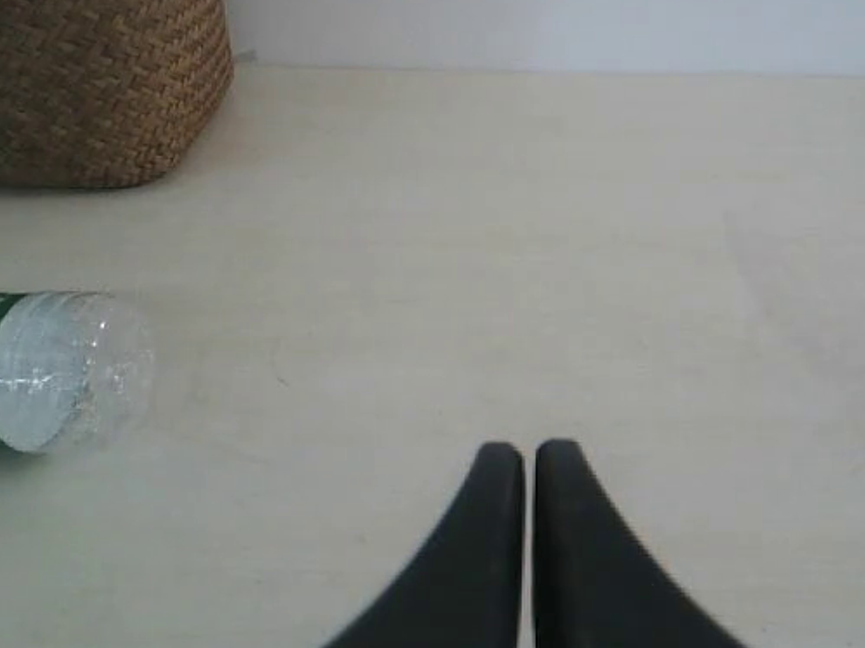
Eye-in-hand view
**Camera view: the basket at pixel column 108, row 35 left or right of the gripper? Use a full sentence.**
To reach the basket, the hand has to go left.

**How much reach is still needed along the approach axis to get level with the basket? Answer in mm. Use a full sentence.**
The along-axis distance from the fingertips to the basket works out to 371 millimetres.

